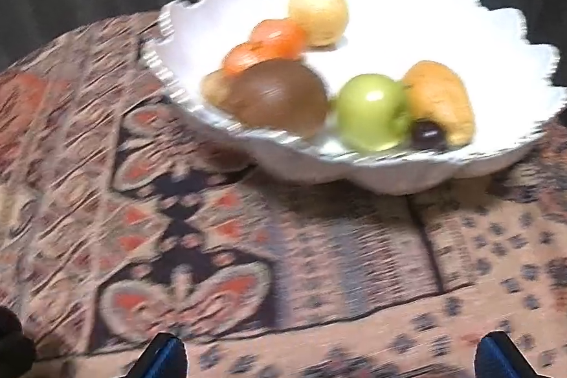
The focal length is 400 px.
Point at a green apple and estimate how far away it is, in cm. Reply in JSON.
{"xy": [373, 112], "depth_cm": 22.1}
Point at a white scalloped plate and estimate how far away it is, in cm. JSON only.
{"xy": [405, 19], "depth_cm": 32.8}
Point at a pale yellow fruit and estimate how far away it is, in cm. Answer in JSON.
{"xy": [318, 8], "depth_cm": 29.0}
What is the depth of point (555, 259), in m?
0.204
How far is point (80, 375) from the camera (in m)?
0.160
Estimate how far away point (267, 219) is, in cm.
22.5
